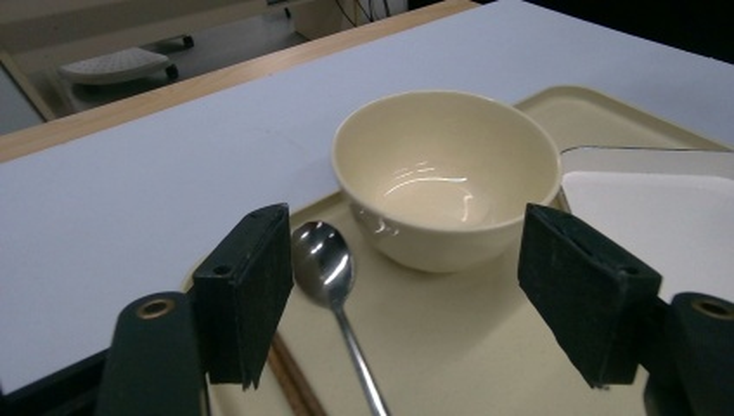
> Range to the point at [134, 84]? Answer in a sentence.
I'd estimate 162.1 centimetres.
> Is the point at [334, 163] in excess of 8 centimetres from the lens?
Yes.
> The point at [395, 193] and the point at [700, 130]: which is further from the camera? Tell me briefly.
The point at [700, 130], by depth.
> Can you tell me which is farther away, the point at [459, 101] or the point at [461, 364]? Answer in a sentence.
The point at [459, 101] lies farther out.
